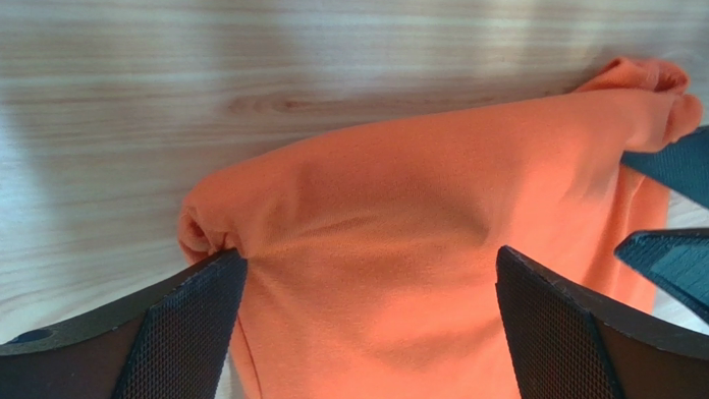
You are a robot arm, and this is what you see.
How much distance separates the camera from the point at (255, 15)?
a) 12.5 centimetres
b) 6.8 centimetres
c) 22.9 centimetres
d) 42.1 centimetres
a

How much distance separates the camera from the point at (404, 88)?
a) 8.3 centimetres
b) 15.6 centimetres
b

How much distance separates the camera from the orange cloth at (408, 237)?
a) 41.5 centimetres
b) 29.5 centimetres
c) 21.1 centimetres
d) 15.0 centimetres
d

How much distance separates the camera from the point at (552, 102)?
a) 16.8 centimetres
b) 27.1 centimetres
a

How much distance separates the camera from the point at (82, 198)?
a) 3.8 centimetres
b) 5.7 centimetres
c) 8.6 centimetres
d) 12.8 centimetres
d

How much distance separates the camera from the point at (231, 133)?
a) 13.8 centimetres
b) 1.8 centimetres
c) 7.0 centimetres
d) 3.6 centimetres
a

